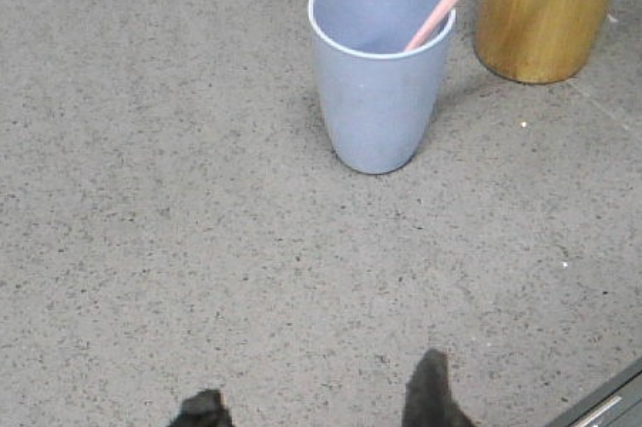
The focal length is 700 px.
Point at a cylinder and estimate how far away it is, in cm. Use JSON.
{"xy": [538, 19], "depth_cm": 44.5}
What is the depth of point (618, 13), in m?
0.525
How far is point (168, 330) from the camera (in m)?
0.392
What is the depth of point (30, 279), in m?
0.413
